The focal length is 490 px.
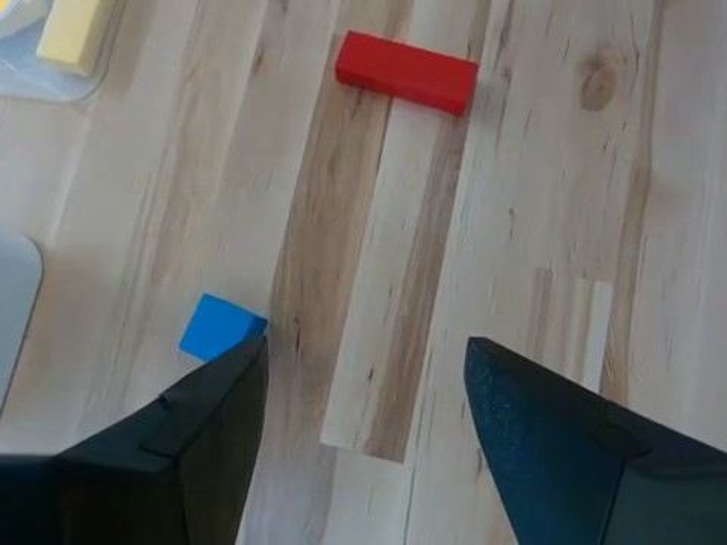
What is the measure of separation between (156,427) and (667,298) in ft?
0.889

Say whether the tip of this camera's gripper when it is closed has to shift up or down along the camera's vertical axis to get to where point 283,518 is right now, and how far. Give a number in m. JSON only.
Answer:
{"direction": "down", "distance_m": 0.107}

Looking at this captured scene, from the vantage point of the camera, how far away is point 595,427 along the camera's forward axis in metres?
0.070

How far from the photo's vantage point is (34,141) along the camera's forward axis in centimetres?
29.0

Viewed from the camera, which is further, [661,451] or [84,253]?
[84,253]

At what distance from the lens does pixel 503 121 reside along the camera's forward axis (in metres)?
0.281

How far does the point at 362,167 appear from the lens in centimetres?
28.0

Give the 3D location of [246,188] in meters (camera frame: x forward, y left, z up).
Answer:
(0.280, 0.068, 0.049)

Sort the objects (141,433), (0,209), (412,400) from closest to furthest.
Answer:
(141,433)
(412,400)
(0,209)

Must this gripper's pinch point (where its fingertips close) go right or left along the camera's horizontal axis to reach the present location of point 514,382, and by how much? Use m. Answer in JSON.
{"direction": "right", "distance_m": 0.024}

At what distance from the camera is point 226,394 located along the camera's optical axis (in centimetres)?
7.4

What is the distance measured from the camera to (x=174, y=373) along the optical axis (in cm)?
26.4

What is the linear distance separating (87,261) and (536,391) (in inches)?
10.75

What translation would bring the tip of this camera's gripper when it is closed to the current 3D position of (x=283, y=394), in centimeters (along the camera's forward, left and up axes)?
(15.0, 4.6, -4.5)

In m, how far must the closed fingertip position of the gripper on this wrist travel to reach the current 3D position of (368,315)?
0.156

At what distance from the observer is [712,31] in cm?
28.6

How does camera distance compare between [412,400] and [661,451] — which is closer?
[661,451]

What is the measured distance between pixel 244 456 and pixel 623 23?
1.040 feet

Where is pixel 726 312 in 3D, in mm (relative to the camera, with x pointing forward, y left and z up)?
(260, -184, -20)

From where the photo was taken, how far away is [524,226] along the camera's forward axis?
0.271 meters

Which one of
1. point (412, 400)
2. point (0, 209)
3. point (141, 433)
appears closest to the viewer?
point (141, 433)

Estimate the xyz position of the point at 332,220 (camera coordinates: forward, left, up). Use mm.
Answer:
(275, 18, 29)

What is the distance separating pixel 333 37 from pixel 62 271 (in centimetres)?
21.3

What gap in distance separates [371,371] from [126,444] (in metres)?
0.207

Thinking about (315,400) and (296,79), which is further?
(296,79)

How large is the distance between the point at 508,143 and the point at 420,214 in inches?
2.50

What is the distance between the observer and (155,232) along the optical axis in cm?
27.7
